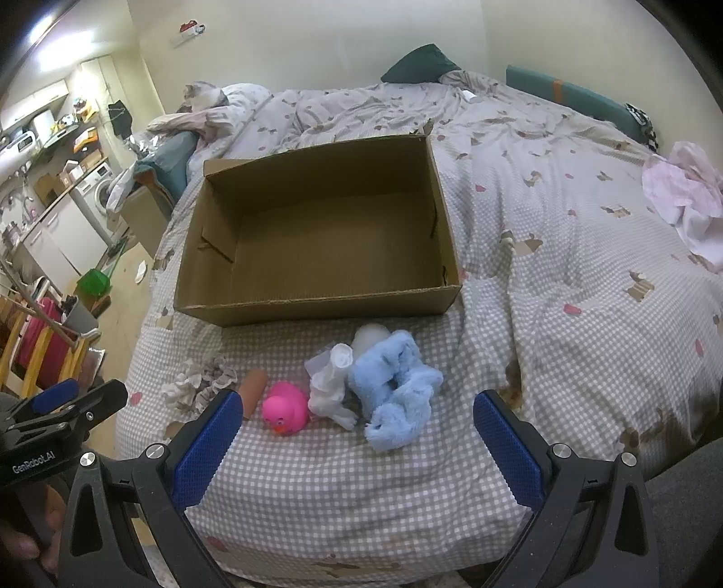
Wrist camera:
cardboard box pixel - (316, 235)
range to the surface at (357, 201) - 36.4 cm
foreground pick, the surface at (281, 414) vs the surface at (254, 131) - the surface at (281, 414)
